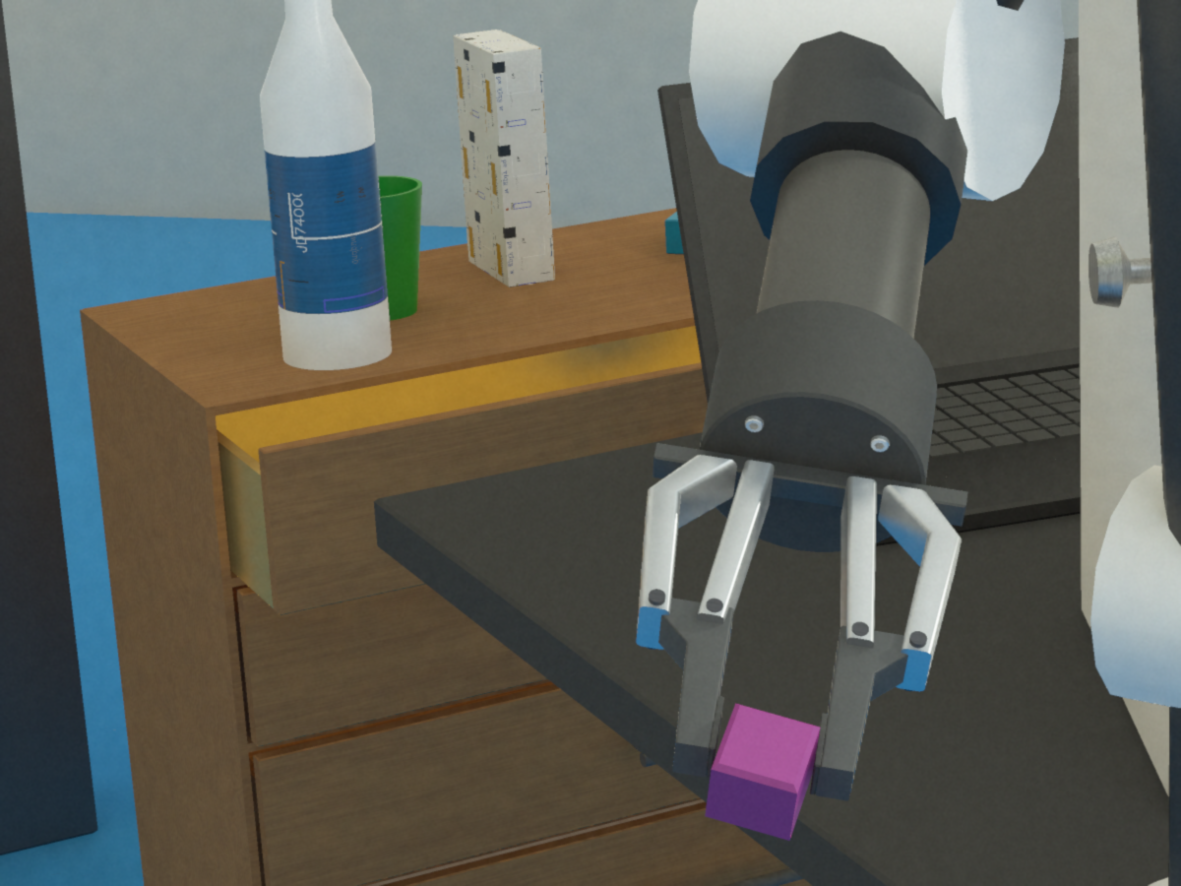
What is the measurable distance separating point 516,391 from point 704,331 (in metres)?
0.631

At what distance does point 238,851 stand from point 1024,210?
0.749m

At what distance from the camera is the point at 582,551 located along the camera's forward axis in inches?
61.78

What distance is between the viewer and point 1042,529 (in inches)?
61.56

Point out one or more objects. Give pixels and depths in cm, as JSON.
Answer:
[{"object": "cube", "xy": [762, 772], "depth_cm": 74.4}]

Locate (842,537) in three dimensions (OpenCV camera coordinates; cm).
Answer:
(6.8, 2.5, 81.7)

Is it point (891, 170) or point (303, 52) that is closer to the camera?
point (891, 170)

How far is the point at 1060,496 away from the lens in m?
1.575

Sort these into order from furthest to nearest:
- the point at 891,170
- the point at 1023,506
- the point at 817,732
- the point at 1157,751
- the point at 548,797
the point at 548,797 > the point at 1023,506 > the point at 1157,751 > the point at 891,170 > the point at 817,732

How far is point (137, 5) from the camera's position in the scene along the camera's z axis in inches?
199.78

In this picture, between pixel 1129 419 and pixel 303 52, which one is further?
pixel 303 52

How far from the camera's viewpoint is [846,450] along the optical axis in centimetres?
81.9

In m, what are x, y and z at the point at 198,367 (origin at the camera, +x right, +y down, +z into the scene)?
(-0.273, -0.052, 2.112)

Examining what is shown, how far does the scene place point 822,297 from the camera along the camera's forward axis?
2.773ft

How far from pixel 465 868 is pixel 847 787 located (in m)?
1.461

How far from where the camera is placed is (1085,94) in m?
1.354

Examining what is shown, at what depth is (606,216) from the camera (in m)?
4.909

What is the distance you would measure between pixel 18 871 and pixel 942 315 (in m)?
1.332
